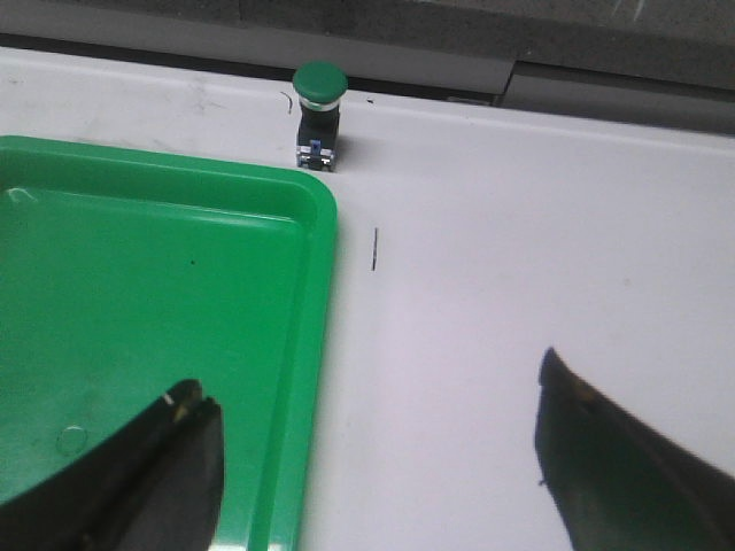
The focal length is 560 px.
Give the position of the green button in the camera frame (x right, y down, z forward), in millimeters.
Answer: -31, -126, 393
